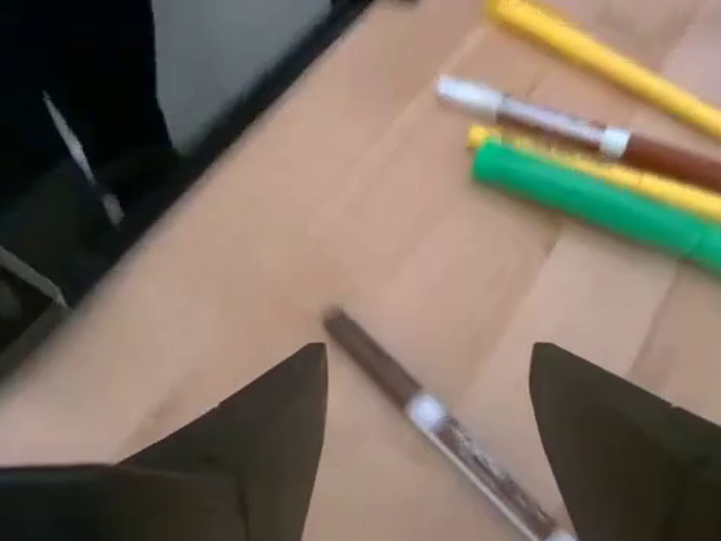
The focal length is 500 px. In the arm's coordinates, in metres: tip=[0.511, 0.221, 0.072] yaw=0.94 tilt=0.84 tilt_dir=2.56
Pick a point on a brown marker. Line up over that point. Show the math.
Brown marker: pixel (437, 426)
Spot straight below the gripper: (427, 425)
Offset right in the picture: about 0.004 m
Offset up in the picture: about -0.001 m
Picture right, in the arm's axes = (cos(yaw), sin(yaw)) = (cos(0.94), sin(0.94)) = (0.590, 0.808)
Picture up, in the arm's axes = (-sin(yaw), cos(yaw)) = (-0.808, 0.590)
Move = offset right * picture right + offset up * picture up = 0.004 * (0.590, 0.808) + (-0.001) * (-0.808, 0.590) = (0.003, 0.003) m
New position = tip + move = (0.511, 0.221) + (0.003, 0.003) = (0.514, 0.224) m
Length of the move = sqrt(0.003^2 + 0.003^2) = 0.004 m
Lined up before the move (within 0.02 m)? 0.004 < 0.02, so yes
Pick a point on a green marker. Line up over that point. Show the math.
Green marker: pixel (621, 217)
Spot straight below the gripper: (427, 425)
Offset right in the picture: about 0.080 m
Offset up in the picture: about 0.078 m
Picture right, in the arm's axes = (cos(yaw), sin(yaw)) = (cos(0.94), sin(0.94)) = (0.590, 0.808)
Picture up, in the arm's axes = (-sin(yaw), cos(yaw)) = (-0.808, 0.590)
Move = offset right * picture right + offset up * picture up = 0.080 * (0.590, 0.808) + 0.078 * (-0.808, 0.590) = (-0.016, 0.111) m
New position = tip + move = (0.511, 0.221) + (-0.016, 0.111) = (0.495, 0.332) m
Length of the move = sqrt((-0.016)^2 + 0.111^2) = 0.112 m
Lined up before the move (within 0.02 m)? 0.112 >= 0.02, so no
